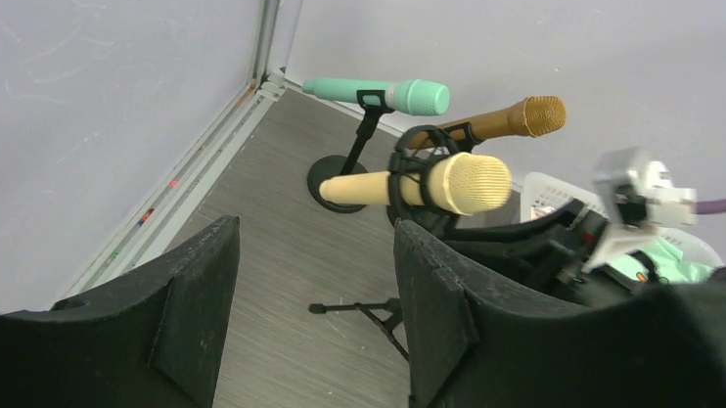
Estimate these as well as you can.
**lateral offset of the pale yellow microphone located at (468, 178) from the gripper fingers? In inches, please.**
Right: 4.3 inches

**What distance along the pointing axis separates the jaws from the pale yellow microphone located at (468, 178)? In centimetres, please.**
11.6 centimetres

